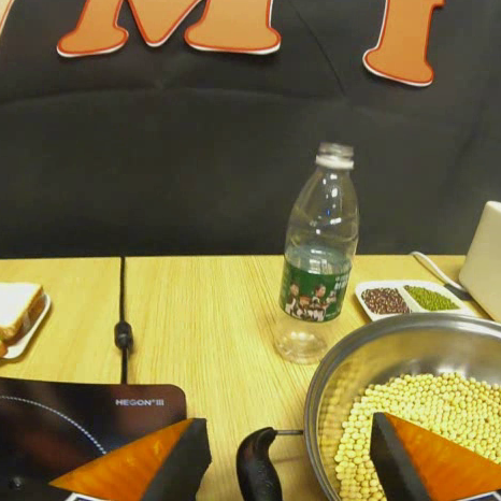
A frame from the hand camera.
Q: If the camera wanted to lean toward the pot at (433, 342), which way would it lean, left or right?
A: right
Q: To tow the sandwich plate at (17, 345) toward the nearer side edge of the picture, do you pull it right?
A: no
